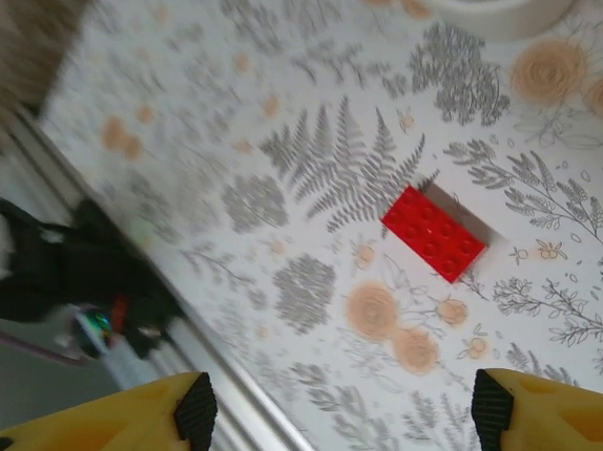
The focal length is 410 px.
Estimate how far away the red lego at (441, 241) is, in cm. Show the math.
True size ≈ 6.2 cm
Endpoints: (395, 203), (469, 265)
Size in the image = √((469 - 395)² + (265 - 203)²) = 97 px
Distance from the camera = focal length · true size / size in the image = 410 · 6.2 / 97 = 26.2 cm
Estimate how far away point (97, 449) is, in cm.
7.0
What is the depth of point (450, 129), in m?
0.28
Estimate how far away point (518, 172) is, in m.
0.26
